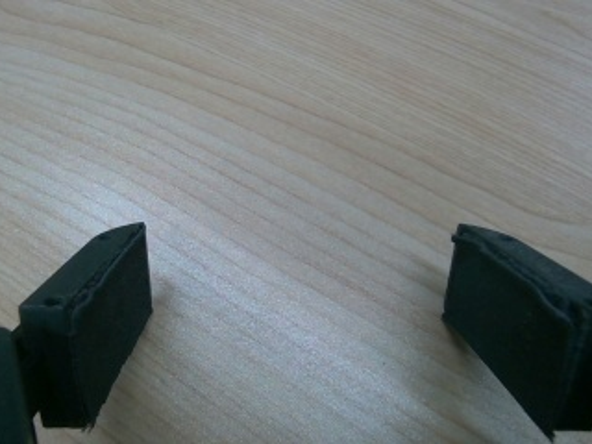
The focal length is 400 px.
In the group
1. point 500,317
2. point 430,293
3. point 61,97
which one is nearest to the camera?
point 500,317

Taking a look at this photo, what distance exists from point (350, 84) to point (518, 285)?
0.317 feet

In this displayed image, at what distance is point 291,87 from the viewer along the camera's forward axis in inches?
5.59

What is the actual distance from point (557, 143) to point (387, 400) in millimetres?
101

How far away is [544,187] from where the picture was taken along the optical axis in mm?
127

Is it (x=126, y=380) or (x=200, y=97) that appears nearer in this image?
(x=126, y=380)

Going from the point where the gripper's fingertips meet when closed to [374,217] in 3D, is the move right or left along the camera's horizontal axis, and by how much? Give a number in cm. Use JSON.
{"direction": "right", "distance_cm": 2.3}

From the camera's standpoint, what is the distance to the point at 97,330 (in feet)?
0.21

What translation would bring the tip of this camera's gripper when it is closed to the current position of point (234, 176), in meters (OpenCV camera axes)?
(-0.019, -0.020, 0.009)

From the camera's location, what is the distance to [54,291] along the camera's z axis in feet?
0.19

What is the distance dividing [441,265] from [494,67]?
0.283 ft

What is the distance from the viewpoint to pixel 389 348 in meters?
0.10

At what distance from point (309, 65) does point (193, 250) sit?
0.08 meters

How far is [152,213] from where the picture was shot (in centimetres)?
11.4

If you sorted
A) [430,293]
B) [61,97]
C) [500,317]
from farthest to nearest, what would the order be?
[61,97] > [430,293] > [500,317]

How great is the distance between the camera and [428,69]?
0.493ft

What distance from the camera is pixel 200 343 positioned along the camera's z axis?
98 millimetres

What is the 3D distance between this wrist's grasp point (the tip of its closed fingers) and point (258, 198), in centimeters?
1.8

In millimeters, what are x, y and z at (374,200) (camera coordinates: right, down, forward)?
(23, -6, 121)

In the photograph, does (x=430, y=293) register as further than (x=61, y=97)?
No

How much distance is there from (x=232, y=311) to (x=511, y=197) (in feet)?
0.29

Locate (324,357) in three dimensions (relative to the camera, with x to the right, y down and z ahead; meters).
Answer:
(0.007, 0.033, 0.098)

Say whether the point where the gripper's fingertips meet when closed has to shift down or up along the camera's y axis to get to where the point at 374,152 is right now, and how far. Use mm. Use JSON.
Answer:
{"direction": "up", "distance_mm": 28}

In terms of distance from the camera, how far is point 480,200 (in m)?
0.12

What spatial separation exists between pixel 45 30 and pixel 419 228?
0.16m

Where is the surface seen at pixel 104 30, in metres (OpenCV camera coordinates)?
(-0.075, -0.075, 0.151)
